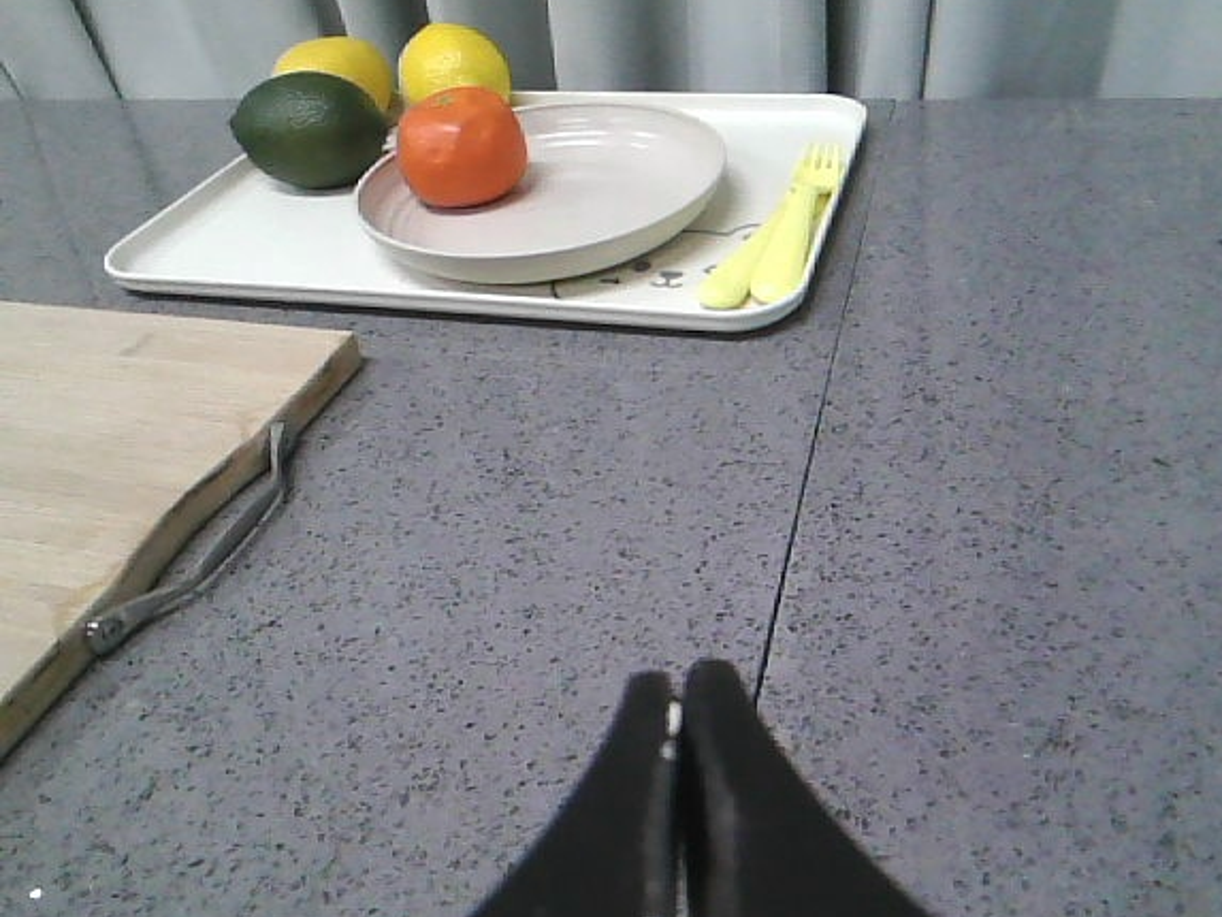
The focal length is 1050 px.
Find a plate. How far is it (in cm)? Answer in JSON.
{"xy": [619, 175], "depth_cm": 61.4}
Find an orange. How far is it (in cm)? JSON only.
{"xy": [461, 141], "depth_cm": 55.9}
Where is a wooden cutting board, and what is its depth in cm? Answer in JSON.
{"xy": [135, 414], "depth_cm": 43.5}
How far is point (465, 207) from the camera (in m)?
0.598
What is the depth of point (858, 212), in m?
0.565
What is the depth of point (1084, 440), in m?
0.397
